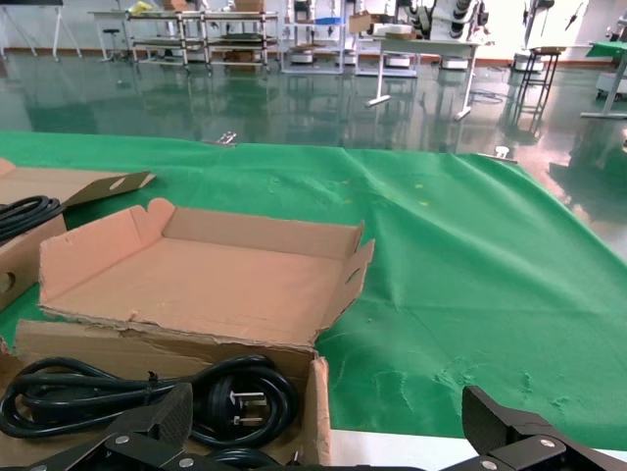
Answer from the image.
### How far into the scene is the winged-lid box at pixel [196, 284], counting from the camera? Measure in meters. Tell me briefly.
Estimated at 0.358 m.

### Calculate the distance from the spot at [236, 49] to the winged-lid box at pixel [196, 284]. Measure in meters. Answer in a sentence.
It comes to 5.258 m.

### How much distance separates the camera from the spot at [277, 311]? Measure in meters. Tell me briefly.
Roughly 0.320 m from the viewpoint.

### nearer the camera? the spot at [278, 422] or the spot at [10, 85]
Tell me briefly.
The spot at [278, 422], by the look of it.

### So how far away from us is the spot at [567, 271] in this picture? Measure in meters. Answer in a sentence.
I'd estimate 0.409 m.

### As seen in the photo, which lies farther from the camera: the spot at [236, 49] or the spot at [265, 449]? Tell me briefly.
the spot at [236, 49]

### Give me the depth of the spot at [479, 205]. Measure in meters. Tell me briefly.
Depth: 0.537 m.

